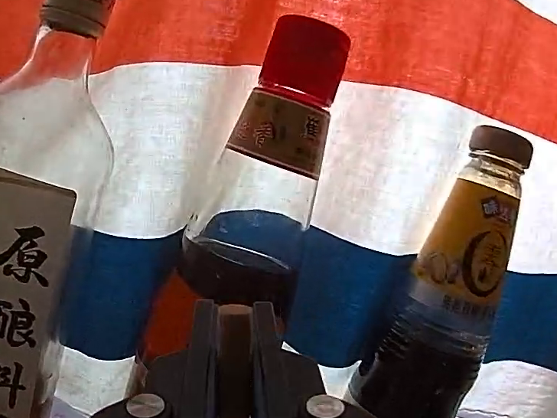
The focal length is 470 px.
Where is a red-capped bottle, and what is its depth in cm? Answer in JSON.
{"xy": [243, 240], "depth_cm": 19.1}
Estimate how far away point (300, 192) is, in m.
0.195
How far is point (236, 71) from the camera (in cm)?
20.1
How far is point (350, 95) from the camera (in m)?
0.222
